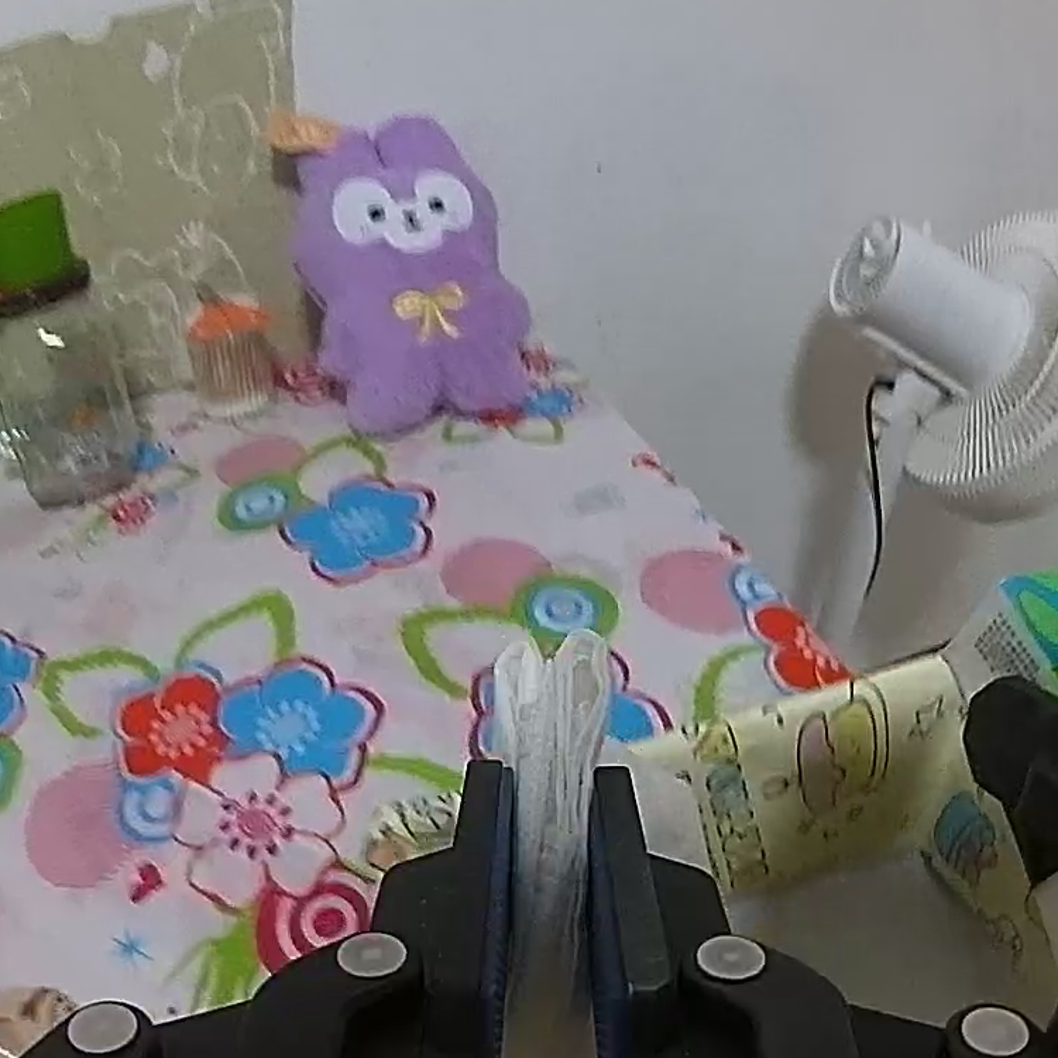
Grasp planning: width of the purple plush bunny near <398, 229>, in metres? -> 0.117 m
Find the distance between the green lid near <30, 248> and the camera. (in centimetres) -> 39.9 cm
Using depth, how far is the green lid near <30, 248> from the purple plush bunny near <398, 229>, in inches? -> 8.8 in
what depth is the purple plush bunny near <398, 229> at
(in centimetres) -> 50.3 cm
